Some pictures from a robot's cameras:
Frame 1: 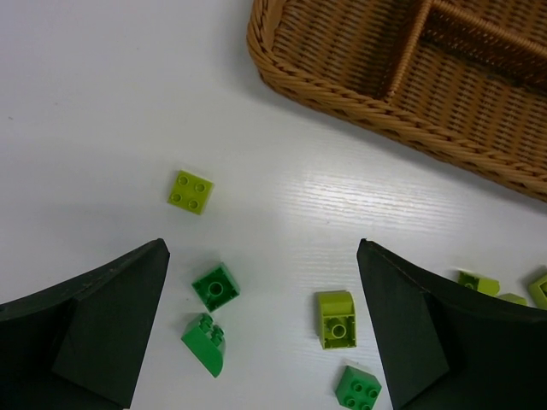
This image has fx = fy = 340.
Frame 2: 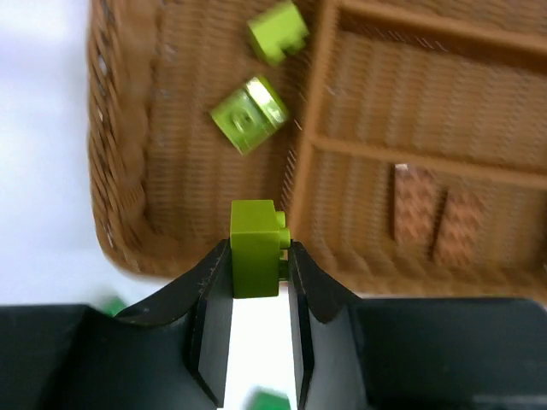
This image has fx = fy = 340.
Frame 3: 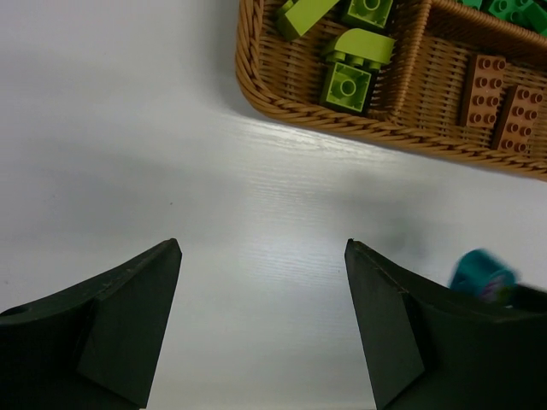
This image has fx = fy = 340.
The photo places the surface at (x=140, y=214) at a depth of 29.0cm.
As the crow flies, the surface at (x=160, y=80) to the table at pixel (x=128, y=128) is 4.6cm.
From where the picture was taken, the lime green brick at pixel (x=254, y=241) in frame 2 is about 13.2cm away.
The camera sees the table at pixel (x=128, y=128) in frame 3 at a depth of 27.0cm.
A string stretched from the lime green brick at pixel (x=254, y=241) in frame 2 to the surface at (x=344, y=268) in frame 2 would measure 14.3cm.
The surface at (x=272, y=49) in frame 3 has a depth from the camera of 27.3cm.
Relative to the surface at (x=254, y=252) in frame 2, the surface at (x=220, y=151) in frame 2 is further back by 12.8cm.
